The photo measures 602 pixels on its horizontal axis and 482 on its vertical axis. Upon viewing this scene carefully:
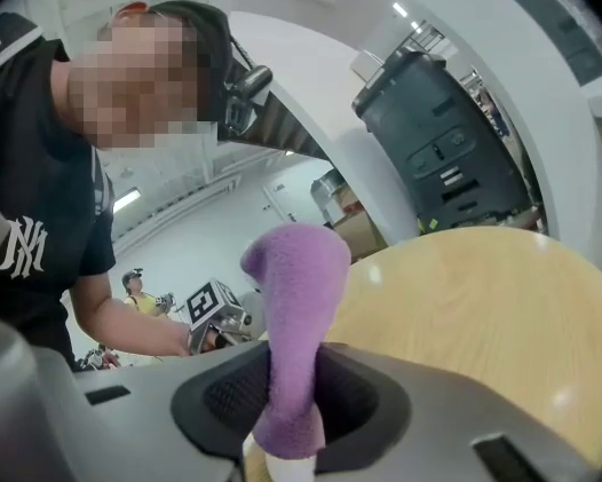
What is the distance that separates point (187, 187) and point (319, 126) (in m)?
2.914

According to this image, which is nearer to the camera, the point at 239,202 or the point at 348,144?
the point at 348,144

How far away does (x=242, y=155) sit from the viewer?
9.107 feet

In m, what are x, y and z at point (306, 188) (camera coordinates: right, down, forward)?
(0.118, -1.175, 3.840)

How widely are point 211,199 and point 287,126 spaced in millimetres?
2026

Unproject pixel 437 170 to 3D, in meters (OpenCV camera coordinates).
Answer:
(0.628, -0.338, 0.673)

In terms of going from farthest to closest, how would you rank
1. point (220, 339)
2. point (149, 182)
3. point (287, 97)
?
point (149, 182) → point (287, 97) → point (220, 339)

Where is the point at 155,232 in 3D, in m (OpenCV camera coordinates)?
(-2.773, -0.211, 2.732)

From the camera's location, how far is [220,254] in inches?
118.53

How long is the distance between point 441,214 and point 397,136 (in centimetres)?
43.9

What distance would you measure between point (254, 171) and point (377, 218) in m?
3.347

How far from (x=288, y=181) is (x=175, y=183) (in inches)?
88.58

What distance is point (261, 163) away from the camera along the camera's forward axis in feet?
11.431

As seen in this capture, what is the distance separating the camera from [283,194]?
364.8 cm

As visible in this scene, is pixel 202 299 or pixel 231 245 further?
pixel 231 245

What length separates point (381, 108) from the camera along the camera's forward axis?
70.7 cm

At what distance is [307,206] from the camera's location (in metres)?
3.711

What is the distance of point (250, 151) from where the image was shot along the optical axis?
2.833m

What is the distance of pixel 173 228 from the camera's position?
2.879m

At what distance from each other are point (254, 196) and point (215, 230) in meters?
1.054

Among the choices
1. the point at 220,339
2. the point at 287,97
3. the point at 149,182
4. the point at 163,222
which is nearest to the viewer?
the point at 220,339

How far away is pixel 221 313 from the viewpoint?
215 millimetres

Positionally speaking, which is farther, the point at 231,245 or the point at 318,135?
the point at 231,245
